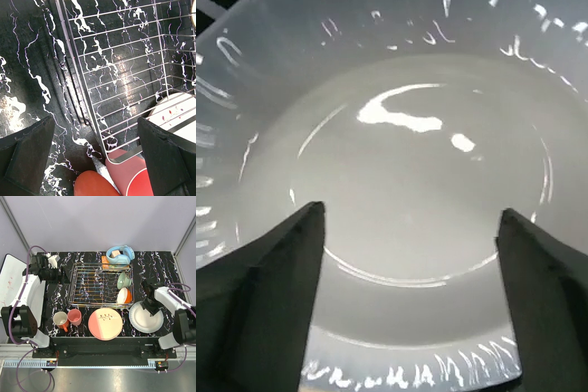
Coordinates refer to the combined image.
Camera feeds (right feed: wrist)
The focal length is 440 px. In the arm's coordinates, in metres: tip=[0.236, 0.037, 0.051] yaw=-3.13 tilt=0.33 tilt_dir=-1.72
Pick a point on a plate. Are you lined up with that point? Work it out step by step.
Plate: pixel (422, 133)
Where the gripper would land: (405, 161)
Error right in the picture ~ 0.007 m
Error up in the picture ~ 0.013 m
Picture right, in the arm's axes = (cos(yaw), sin(yaw)) = (cos(-3.13), sin(-3.13)) = (-1.000, -0.012)
Picture up, in the arm's axes = (-sin(yaw), cos(yaw)) = (0.012, -1.000)
Move = error right * picture right + error up * picture up = 0.007 * (-1.000, -0.012) + 0.013 * (0.012, -1.000) = (-0.007, -0.013) m
New position = tip + move = (0.236, 0.037) + (-0.007, -0.013) = (0.229, 0.024) m
Distance to move = sqrt((-0.007)**2 + (-0.013)**2) = 0.015 m
Lined up (within 0.02 m)? 0.015 < 0.02, so yes
